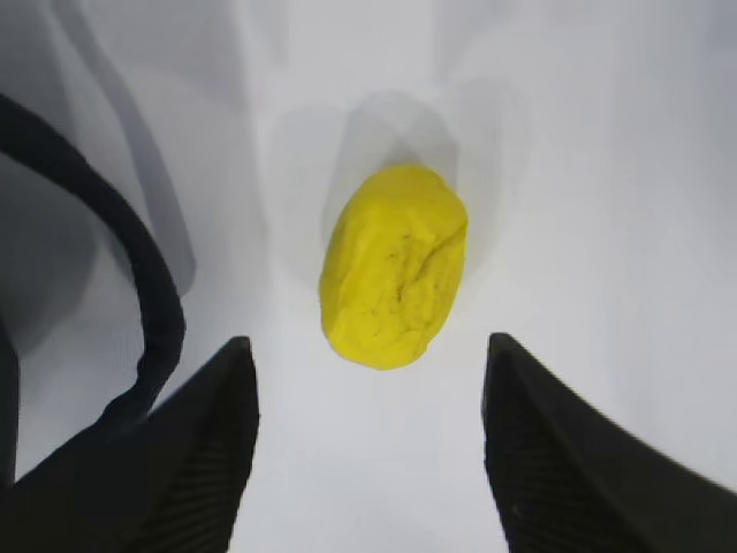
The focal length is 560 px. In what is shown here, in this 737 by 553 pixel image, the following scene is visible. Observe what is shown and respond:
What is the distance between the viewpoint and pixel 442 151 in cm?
22.2

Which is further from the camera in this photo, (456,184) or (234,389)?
(456,184)

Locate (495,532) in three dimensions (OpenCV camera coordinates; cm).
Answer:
(5.7, 12.6, 25.9)

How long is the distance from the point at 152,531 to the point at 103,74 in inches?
9.66

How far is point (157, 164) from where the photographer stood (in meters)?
0.266

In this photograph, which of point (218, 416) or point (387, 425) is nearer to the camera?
point (218, 416)

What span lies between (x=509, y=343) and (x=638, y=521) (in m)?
0.055

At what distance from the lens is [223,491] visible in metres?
0.098

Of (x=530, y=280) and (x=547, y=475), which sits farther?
(x=530, y=280)

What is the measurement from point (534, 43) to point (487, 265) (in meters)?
0.084

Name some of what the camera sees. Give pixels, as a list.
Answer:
- lemon (395, 265)

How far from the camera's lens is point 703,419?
218mm

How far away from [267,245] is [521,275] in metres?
0.113

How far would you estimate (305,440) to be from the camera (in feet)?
0.917

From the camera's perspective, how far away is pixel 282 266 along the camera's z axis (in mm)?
258

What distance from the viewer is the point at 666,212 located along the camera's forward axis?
204mm

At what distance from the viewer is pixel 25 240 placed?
0.221m

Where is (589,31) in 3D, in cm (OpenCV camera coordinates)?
(7.4, -7.6, 19.4)
